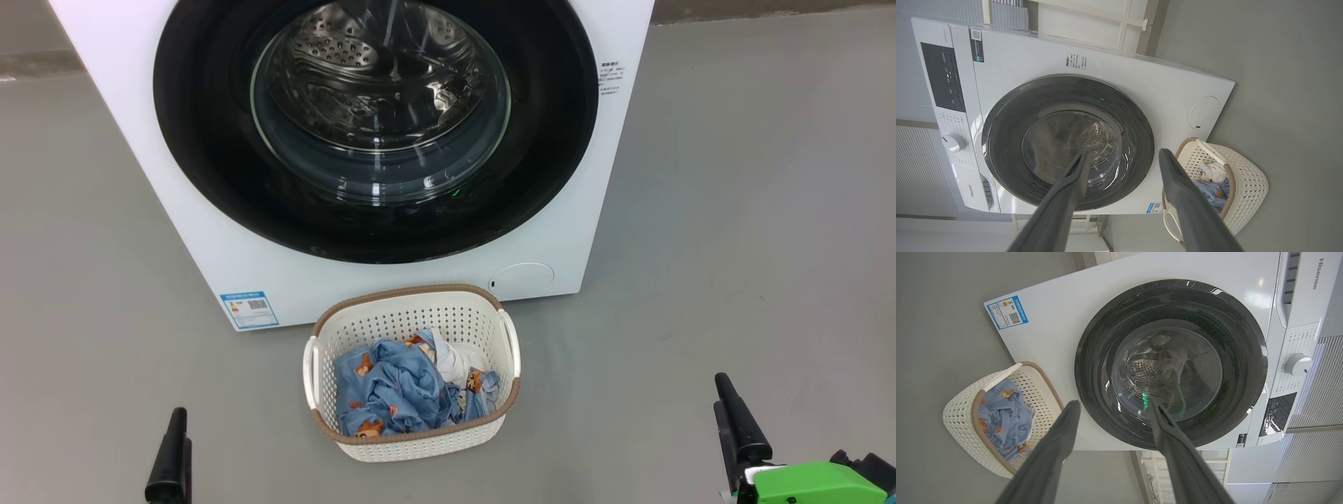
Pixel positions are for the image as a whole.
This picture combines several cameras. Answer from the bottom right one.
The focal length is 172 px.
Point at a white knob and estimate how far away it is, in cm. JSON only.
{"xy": [1297, 363], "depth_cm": 37.4}
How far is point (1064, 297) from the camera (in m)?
0.39
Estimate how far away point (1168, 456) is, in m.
0.08
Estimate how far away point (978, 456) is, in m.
0.35
